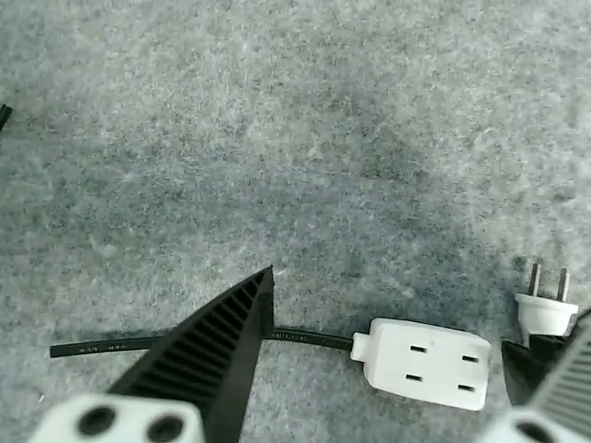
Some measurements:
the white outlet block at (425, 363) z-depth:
17.3 cm
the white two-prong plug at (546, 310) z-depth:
19.1 cm
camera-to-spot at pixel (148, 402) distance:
7.5 cm
